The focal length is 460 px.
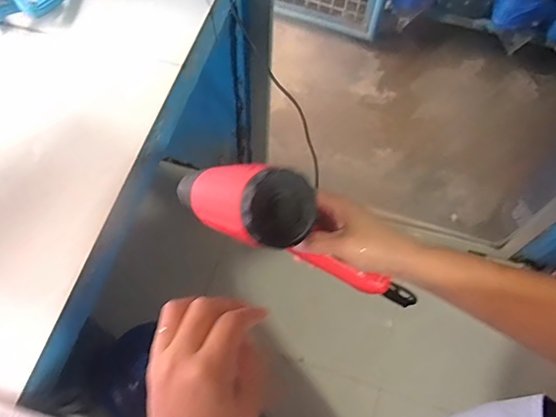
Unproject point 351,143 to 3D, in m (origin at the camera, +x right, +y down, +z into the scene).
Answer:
(0.292, -0.258, 1.911)

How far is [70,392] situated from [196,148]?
886 mm

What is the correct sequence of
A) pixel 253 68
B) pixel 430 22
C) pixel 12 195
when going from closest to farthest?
1. pixel 12 195
2. pixel 253 68
3. pixel 430 22

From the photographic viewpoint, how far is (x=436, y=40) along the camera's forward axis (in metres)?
1.903

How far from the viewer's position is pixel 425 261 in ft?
1.456

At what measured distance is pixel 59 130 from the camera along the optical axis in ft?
2.418

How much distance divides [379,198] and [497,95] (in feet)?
2.405

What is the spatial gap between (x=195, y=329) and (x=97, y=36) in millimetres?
727

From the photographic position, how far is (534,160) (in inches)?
78.46

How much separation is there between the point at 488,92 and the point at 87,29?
160.3 centimetres

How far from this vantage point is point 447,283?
17.35 inches

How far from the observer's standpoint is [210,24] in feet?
3.004

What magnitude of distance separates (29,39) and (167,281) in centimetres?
75.9

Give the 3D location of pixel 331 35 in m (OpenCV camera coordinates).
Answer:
(0.224, -0.730, 2.035)

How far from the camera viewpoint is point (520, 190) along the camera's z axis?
2005mm

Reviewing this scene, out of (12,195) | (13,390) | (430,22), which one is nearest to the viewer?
(13,390)

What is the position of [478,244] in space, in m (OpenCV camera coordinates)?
(0.663, 0.123, 1.573)

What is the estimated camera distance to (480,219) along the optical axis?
5.921 feet

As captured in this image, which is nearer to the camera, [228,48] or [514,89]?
[228,48]

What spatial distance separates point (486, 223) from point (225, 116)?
3.543ft

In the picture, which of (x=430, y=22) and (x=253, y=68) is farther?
(x=430, y=22)

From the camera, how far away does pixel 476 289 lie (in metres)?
0.435

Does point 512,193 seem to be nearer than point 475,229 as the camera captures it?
No
